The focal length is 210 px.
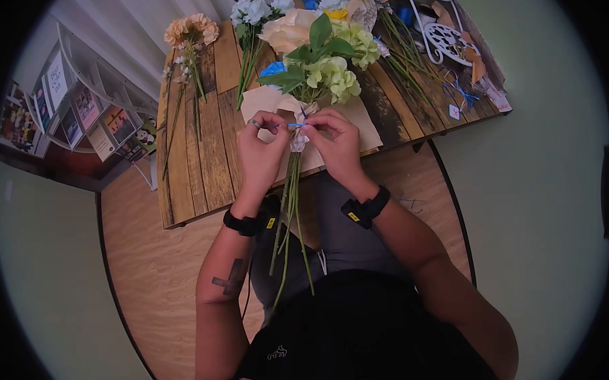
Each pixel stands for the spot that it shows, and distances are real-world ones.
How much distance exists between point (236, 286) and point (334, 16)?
67.2 centimetres

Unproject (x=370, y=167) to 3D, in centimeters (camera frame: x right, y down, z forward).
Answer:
(34.3, -11.8, 103.1)

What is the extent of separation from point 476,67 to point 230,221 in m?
0.769

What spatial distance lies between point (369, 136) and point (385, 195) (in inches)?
5.92

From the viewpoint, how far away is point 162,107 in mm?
544

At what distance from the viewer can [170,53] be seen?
618 mm

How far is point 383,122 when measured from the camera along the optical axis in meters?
0.435

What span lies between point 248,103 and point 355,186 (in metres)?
0.344

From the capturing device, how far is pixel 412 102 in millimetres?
438

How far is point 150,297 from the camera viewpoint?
1.158 meters

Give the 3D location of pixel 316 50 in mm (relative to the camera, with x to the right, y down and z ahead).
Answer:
(19, -224, 275)

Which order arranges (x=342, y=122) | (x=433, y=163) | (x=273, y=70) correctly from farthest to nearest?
(x=433, y=163) → (x=273, y=70) → (x=342, y=122)

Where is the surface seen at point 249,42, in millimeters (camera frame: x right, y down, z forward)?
(-166, -446, 488)

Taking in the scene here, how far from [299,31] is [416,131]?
0.344m

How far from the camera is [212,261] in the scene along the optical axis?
331mm

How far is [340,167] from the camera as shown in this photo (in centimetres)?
33.5

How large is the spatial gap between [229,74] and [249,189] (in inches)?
16.72

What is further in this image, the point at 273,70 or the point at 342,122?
the point at 273,70

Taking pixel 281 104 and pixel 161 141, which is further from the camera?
pixel 161 141

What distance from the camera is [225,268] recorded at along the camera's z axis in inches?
13.11

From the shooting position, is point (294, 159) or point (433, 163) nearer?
point (294, 159)

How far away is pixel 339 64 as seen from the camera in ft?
0.949

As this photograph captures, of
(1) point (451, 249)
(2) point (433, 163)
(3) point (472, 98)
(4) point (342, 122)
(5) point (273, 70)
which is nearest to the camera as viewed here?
(4) point (342, 122)
